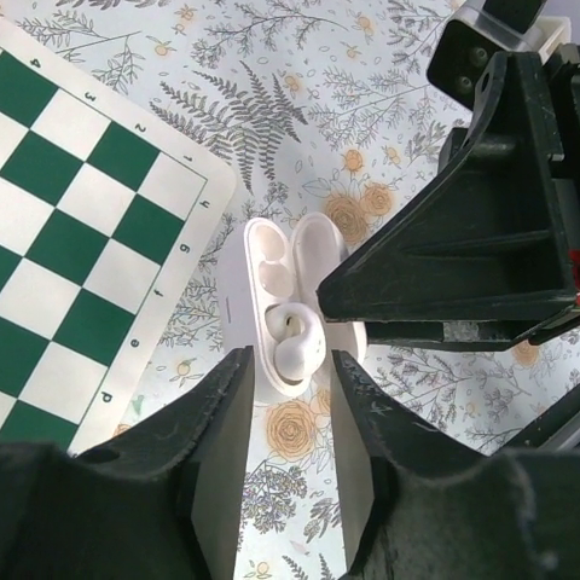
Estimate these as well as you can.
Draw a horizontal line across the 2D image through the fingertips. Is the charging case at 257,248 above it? yes
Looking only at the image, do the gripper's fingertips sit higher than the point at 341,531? yes
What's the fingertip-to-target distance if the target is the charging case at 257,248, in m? 0.054 m
